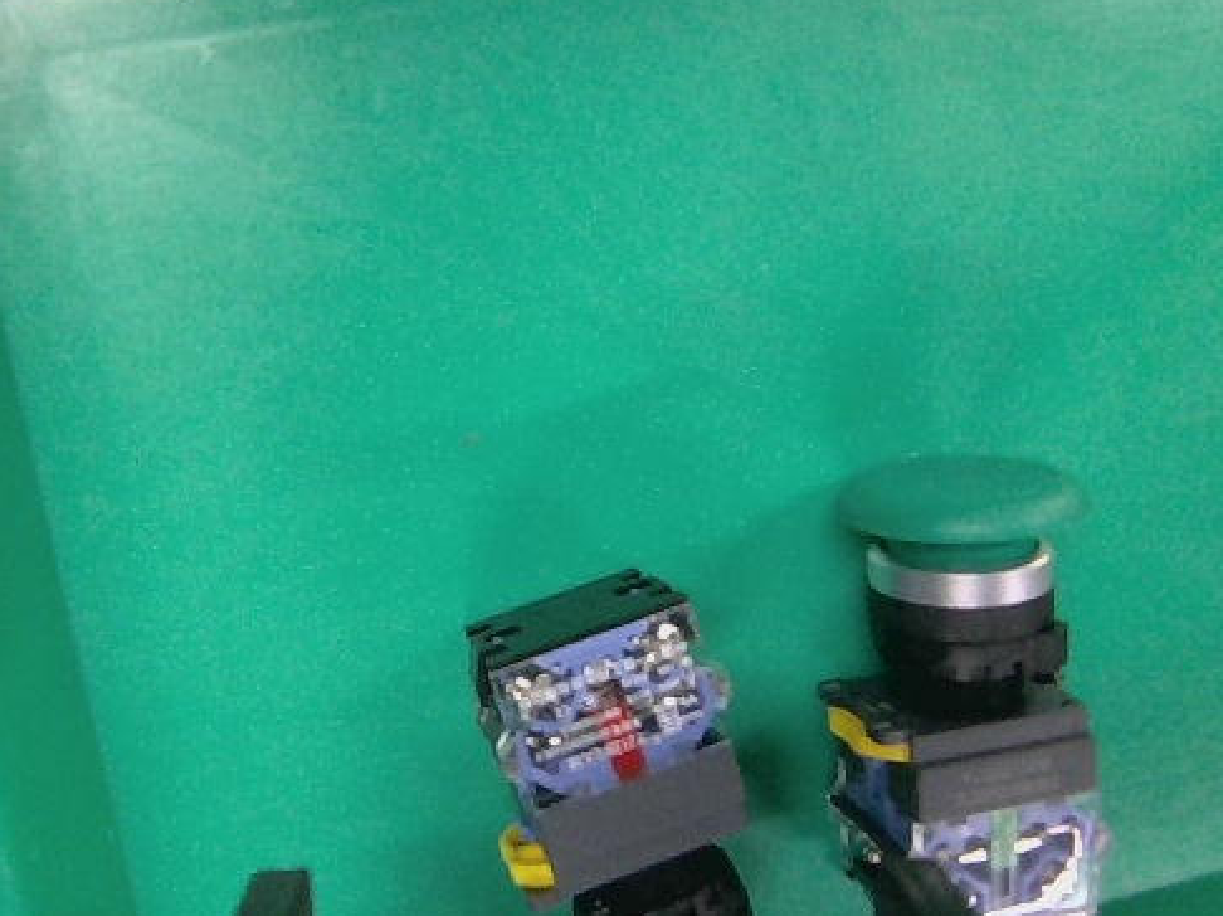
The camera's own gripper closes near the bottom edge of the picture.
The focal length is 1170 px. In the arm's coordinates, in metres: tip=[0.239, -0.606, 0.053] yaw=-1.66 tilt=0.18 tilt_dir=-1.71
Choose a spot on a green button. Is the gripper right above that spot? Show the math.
Green button: pixel (610, 756)
Going straight down, the gripper lands at: (559, 853)
Gap right in the picture ≈ 0.009 m
Gap up in the picture ≈ 0.015 m
Picture right, in the arm's axes = (cos(yaw), sin(yaw)) = (cos(-1.66), sin(-1.66)) = (-0.089, -0.996)
Picture up, in the arm's axes = (-sin(yaw), cos(yaw)) = (0.996, -0.089)
Move = gap right × picture right + gap up × picture up = 0.009 × (-0.089, -0.996) + 0.015 × (0.996, -0.089) = (0.014, -0.010) m
Target = tip + move = (0.239, -0.606) + (0.014, -0.010) = (0.253, -0.616) m
Distance to move = √(0.014² + (-0.010)²) = 0.017 m
Lined up (within 0.02 m)? 0.017 < 0.02, so yes
